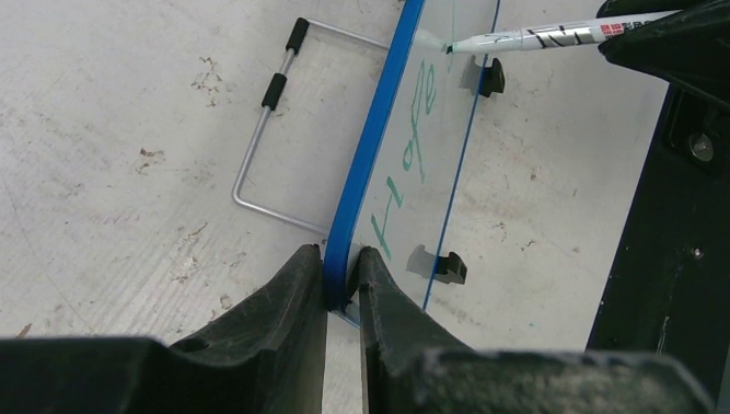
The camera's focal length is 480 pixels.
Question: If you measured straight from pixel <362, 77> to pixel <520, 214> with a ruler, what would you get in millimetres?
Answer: 167

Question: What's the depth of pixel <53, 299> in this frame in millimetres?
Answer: 272

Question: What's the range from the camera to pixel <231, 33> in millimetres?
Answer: 342

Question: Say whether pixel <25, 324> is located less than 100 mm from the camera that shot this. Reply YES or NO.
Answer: NO

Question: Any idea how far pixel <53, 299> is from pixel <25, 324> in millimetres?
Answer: 19

